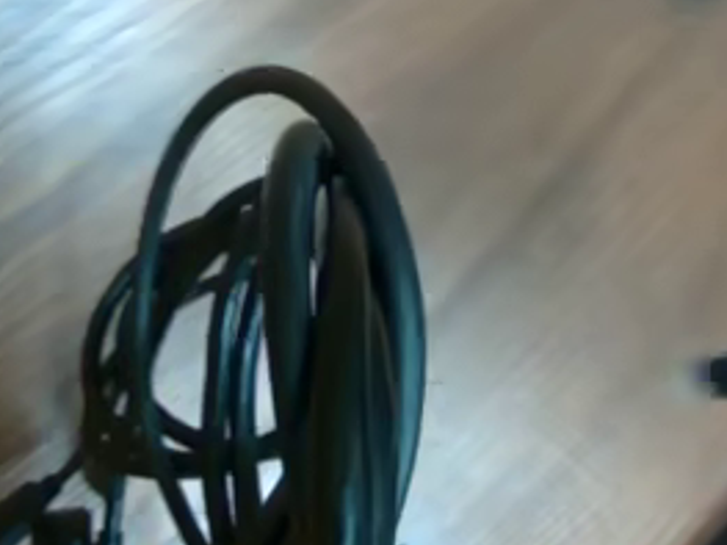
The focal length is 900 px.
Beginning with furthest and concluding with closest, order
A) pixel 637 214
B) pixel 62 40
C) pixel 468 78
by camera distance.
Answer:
pixel 637 214
pixel 468 78
pixel 62 40

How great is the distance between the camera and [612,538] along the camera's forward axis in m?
0.380

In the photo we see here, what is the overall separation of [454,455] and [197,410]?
103 millimetres

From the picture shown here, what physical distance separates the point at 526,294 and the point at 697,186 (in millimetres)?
91

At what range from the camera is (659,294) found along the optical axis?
0.372 m

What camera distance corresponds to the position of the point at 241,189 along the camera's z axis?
0.278 meters

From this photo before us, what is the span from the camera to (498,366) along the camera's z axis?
347 millimetres

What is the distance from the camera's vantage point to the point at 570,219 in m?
0.350

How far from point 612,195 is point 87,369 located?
209mm

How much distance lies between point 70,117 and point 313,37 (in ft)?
0.273

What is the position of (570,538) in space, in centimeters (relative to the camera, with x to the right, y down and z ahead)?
(8.6, 11.1, 37.1)

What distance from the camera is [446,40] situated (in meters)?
0.320

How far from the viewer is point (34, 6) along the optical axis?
0.267m

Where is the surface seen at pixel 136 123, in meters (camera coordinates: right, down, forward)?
(-0.071, -0.046, 0.283)

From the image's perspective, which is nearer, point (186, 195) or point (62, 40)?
point (62, 40)

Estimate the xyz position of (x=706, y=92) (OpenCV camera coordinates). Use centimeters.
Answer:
(13.9, -7.3, 36.8)

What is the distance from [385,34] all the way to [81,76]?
0.336 feet

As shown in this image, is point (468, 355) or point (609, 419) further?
point (609, 419)

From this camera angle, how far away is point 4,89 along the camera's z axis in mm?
266

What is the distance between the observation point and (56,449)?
28.5 centimetres

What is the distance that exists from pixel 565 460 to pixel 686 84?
0.159 m

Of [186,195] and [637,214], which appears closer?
[186,195]

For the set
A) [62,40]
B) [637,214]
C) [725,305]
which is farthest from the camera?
[725,305]
